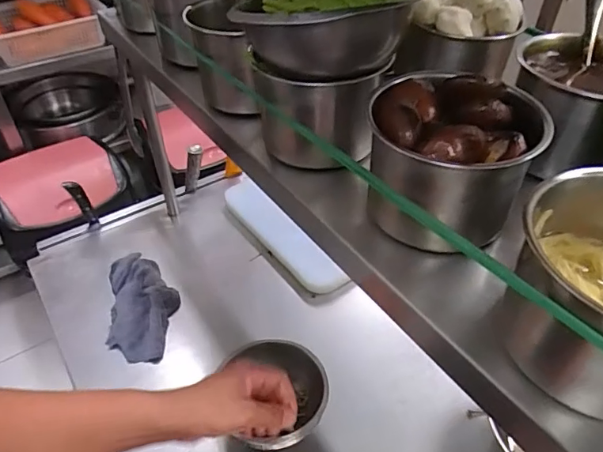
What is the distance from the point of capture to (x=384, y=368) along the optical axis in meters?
0.74

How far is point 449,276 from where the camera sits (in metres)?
0.36

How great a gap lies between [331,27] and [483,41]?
0.19m

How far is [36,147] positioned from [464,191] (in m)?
1.61

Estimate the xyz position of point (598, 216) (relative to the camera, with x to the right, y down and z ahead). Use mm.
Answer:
(181, -6, 292)

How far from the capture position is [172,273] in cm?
89.0

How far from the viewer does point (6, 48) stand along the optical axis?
136.1 centimetres

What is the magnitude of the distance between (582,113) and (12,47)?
1.56m

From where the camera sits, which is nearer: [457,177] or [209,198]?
[457,177]

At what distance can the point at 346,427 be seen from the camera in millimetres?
678

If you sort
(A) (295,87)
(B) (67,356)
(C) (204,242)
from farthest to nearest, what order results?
(C) (204,242), (B) (67,356), (A) (295,87)

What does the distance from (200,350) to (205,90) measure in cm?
44.8

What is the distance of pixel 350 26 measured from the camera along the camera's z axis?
32.3 centimetres

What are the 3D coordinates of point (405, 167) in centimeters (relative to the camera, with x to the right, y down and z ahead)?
(7.0, -4.0, 32.4)

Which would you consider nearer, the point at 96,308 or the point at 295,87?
the point at 295,87

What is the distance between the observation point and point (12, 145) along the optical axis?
1548 millimetres

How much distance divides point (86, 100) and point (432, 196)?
193.2cm

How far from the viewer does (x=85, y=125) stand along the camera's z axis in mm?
1625

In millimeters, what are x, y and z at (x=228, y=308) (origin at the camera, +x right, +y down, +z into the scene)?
(-130, 147, 852)

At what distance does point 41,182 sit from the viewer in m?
1.52

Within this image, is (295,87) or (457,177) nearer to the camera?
(457,177)

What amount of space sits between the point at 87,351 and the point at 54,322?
0.317 ft

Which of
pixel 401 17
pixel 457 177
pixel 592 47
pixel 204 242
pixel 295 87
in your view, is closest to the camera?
pixel 457 177
